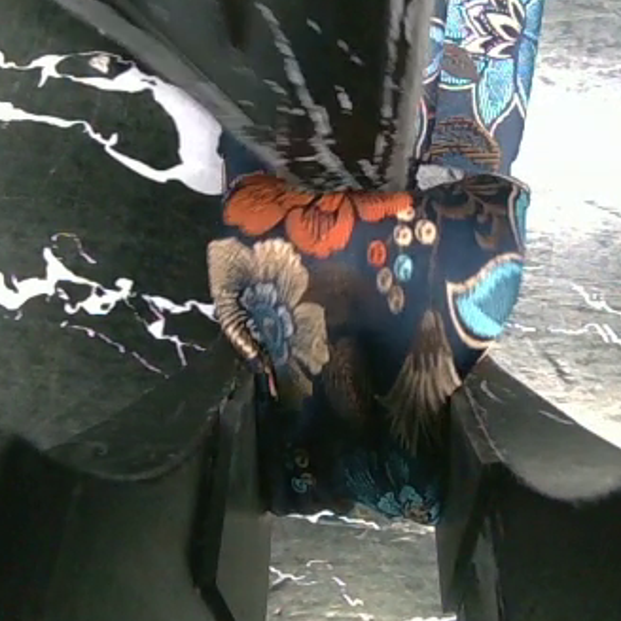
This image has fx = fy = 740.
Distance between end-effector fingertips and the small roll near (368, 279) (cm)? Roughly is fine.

around 5cm

